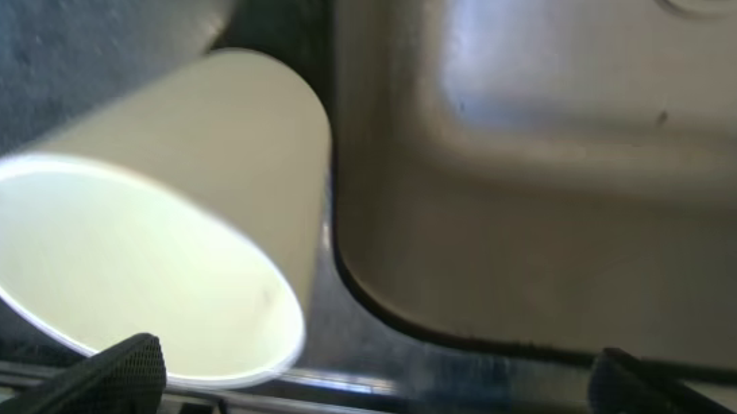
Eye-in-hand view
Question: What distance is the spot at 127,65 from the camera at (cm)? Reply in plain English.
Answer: From where the picture was taken, the spot at 127,65 is about 16.1 cm away.

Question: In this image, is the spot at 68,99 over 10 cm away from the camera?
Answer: Yes.

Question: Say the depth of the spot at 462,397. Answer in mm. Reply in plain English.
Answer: The spot at 462,397 sits 261 mm from the camera.

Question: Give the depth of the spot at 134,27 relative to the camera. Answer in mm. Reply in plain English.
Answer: The range from the camera to the spot at 134,27 is 152 mm.

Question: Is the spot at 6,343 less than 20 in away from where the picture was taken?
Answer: Yes.

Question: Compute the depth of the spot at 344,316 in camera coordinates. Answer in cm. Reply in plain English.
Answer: Along the camera's viewing axis, the spot at 344,316 is 22.9 cm out.

